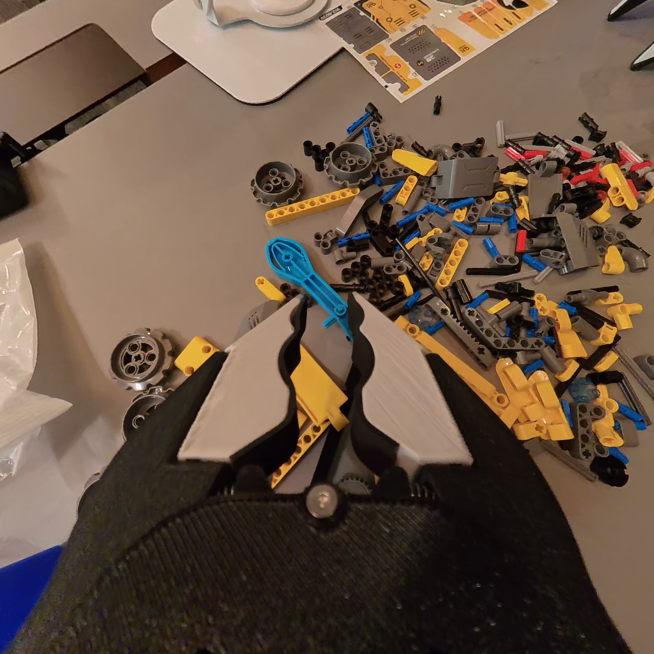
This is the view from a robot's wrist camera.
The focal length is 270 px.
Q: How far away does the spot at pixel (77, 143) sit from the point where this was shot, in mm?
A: ~231 mm
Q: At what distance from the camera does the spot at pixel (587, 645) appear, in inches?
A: ~1.5 in
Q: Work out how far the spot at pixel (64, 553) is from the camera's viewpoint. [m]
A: ~0.145 m
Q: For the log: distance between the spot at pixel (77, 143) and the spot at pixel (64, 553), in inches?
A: ~11.6 in
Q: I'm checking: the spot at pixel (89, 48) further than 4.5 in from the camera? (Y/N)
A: Y
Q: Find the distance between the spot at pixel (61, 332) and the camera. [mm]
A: ~188 mm
